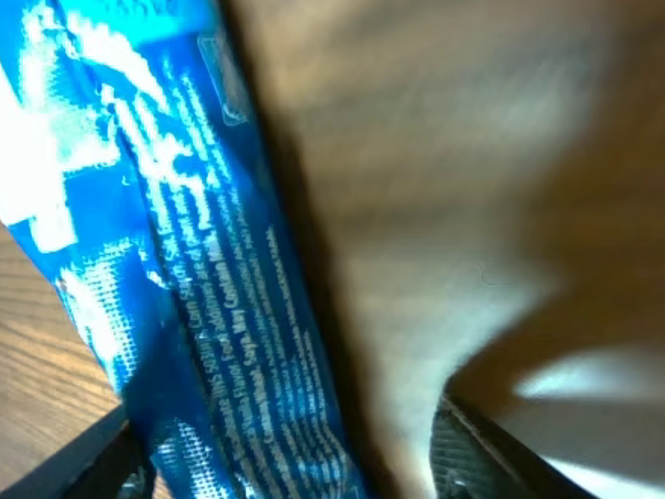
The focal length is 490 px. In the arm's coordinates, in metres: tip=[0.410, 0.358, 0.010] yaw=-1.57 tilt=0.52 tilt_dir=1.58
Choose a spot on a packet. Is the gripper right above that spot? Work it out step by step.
Packet: at (81, 56)
Where the gripper would land: (293, 419)
Gap right in the image ~ -0.028 m
Gap up in the image ~ 0.065 m
Image right, in the arm's axes = (cos(yaw), sin(yaw)) = (cos(-1.57), sin(-1.57)) = (0.001, -1.000)
Image up, in the arm's axes = (-sin(yaw), cos(yaw)) = (1.000, 0.001)
Move = gap right * image right + gap up * image up = -0.028 * (0.001, -1.000) + 0.065 * (1.000, 0.001) = (0.065, 0.028) m
Target = tip + move = (0.410, 0.358) + (0.065, 0.028) = (0.475, 0.386) m
Length of the move = sqrt(0.065**2 + 0.028**2) = 0.071 m
Lined up (within 0.02 m)? 0.071 >= 0.02, so no
